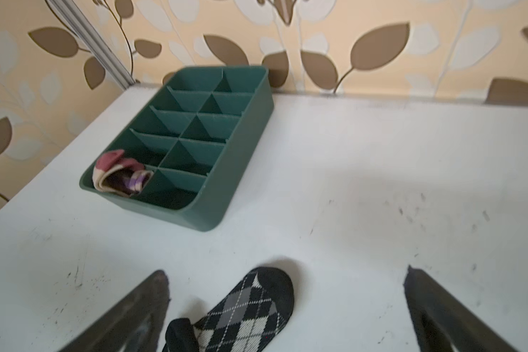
Question: Which image half, right or left, should the arm drop a lid in so it shares a side with the beige sock at (118, 173)?
Answer: Left

Question: Suppose the picture were reflected as in a mirror. Where would the beige sock at (118, 173) sit relative to the gripper, right or left?
Answer: Right

